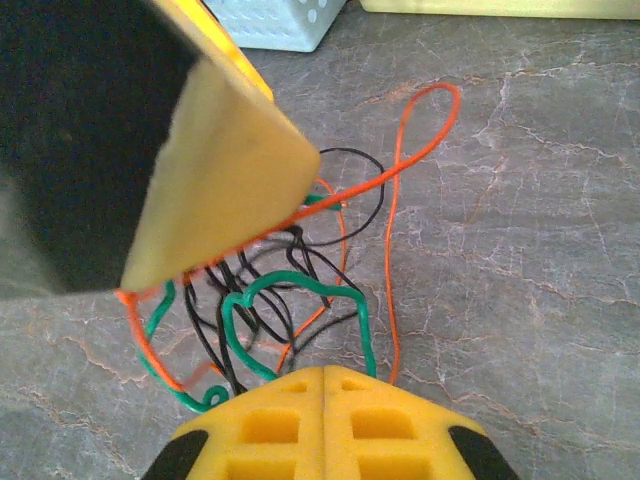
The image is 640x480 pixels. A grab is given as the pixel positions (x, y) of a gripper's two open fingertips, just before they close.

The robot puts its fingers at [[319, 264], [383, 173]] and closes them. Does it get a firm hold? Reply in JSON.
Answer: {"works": true}

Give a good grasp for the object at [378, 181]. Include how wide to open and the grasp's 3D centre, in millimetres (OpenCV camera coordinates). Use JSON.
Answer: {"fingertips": [[322, 243], [398, 129]], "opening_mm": 70, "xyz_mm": [19, -26, 195]}

